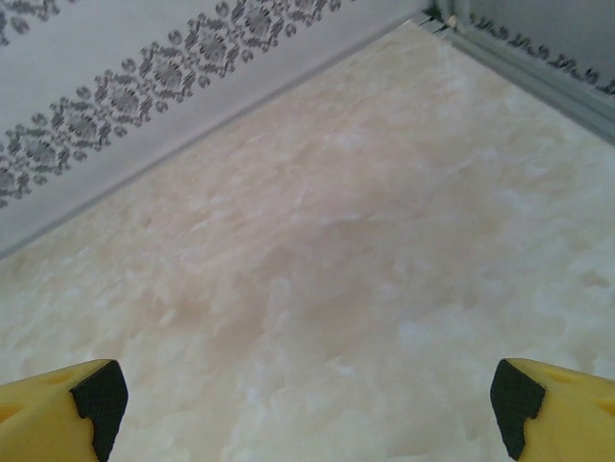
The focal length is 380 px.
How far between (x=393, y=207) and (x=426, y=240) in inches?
1.60

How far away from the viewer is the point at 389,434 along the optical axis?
0.212m

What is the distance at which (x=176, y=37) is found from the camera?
0.410m

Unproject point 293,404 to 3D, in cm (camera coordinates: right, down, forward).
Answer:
(-0.9, 10.8, 24.1)

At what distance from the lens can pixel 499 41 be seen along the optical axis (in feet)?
1.393

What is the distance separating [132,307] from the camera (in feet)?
1.123

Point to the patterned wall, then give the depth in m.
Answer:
[116, 107], 0.438 m

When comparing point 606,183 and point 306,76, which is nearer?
point 606,183

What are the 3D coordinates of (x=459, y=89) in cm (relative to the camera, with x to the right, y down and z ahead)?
(14.1, -13.5, 34.7)

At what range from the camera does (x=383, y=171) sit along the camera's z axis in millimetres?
324

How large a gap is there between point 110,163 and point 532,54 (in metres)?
0.503

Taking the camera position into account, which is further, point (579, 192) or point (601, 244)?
point (579, 192)

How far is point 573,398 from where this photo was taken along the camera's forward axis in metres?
0.068

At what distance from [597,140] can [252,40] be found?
1.173ft

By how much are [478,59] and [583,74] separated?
0.306 ft

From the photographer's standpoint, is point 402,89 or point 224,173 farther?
point 224,173

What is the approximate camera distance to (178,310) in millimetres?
321

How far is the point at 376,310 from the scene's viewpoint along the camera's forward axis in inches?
10.12
